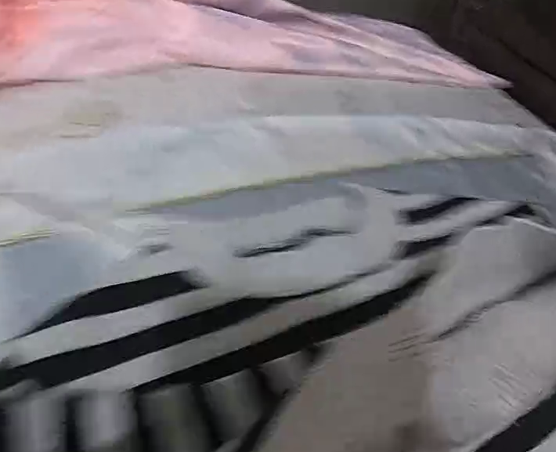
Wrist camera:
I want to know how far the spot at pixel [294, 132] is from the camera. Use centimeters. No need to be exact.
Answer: 42 cm
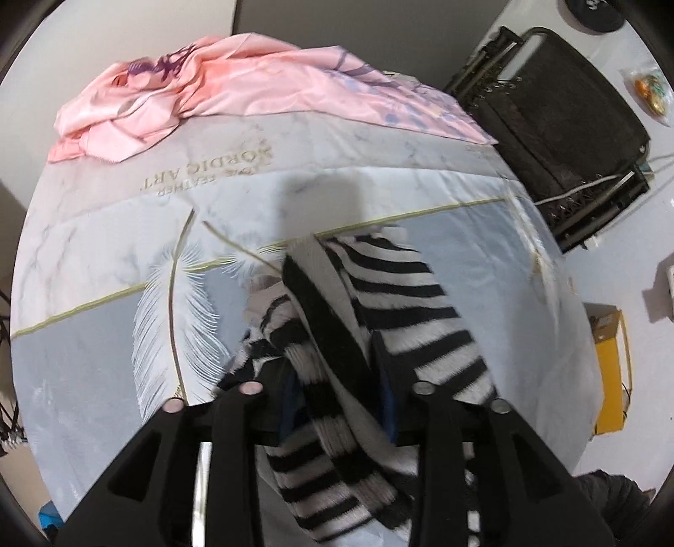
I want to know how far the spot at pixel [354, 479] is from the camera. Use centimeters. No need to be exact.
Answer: 9 cm
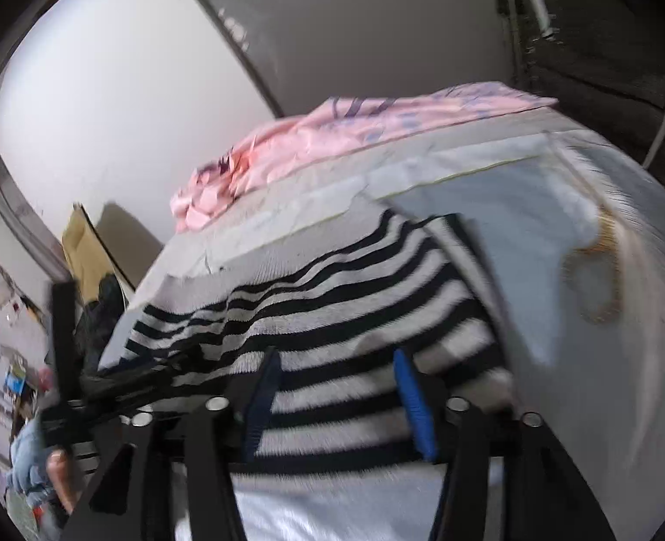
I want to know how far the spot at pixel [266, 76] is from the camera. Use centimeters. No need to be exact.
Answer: 61 cm
